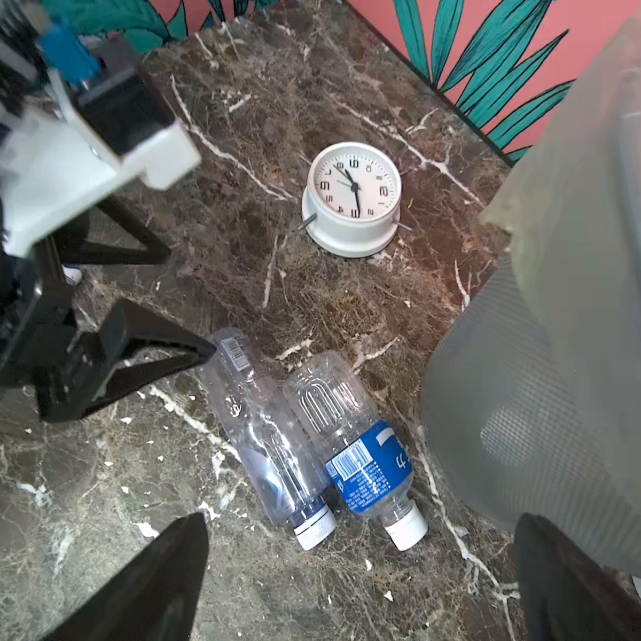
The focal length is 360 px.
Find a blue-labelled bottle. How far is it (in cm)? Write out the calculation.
Location: (360, 448)
Edge pixels: (328, 472), (394, 432)
Size in pixels = √((394 - 328)² + (472 - 432)²) = 77 px
Real size ≈ 6.1 cm
Distance = focal length · real size / size in pixels = 360 · 6.1 / 77 = 28.5 cm
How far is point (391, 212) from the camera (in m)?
0.379
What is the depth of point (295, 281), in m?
0.393
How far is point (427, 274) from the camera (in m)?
0.422
